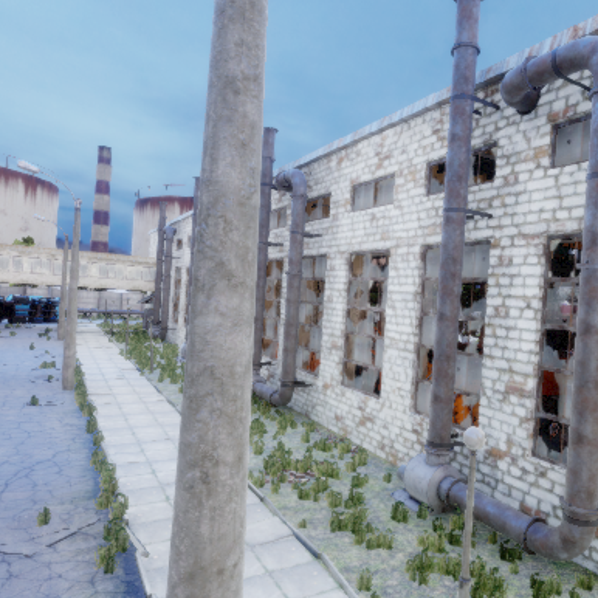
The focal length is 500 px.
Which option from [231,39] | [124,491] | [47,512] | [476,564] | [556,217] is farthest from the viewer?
[124,491]

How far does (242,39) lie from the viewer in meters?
2.87

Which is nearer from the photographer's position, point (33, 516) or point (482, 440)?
point (482, 440)

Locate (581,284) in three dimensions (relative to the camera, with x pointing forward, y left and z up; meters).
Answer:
(8.47, -5.21, 0.27)

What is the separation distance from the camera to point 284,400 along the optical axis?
20.8m

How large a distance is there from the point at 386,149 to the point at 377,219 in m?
2.38

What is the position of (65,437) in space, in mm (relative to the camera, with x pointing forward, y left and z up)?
(17488, 7479, -4572)

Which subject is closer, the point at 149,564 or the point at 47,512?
the point at 149,564

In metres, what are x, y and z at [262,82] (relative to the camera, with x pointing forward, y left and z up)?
(2.97, 0.19, 1.26)

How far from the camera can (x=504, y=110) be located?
1201 centimetres

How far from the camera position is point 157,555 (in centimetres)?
998

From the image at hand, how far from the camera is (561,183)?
1034 cm

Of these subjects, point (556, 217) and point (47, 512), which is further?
point (47, 512)

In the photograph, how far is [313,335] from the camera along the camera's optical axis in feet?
159

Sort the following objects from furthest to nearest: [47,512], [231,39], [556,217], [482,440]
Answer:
[47,512]
[556,217]
[482,440]
[231,39]

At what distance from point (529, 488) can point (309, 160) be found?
15884 millimetres

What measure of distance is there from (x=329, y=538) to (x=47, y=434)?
11430 millimetres

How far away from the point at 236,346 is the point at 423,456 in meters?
11.0

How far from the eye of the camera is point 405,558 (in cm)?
977

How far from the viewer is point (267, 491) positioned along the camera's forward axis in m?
13.1

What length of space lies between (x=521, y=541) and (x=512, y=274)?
232 inches

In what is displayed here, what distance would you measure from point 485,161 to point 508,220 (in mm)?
10262

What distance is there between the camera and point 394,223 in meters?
16.1
